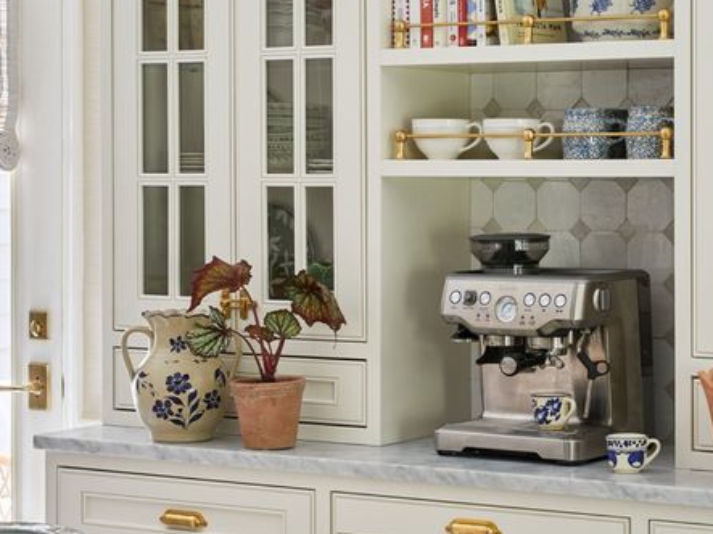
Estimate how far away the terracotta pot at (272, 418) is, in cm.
354.1
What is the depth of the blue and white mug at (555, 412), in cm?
335.9
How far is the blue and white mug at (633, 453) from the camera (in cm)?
323.2
